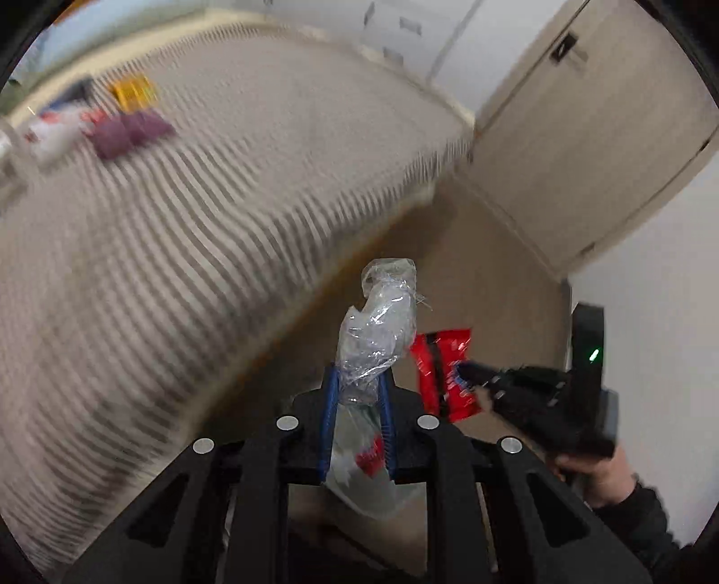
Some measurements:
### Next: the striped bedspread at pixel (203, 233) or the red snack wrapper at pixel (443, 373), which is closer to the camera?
Closer: the striped bedspread

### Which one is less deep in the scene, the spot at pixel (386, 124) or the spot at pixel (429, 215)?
The spot at pixel (386, 124), by the look of it.

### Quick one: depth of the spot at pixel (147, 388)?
Its depth is about 154 mm.

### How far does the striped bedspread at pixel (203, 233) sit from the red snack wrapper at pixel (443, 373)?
Roughly 255 mm in a straight line.

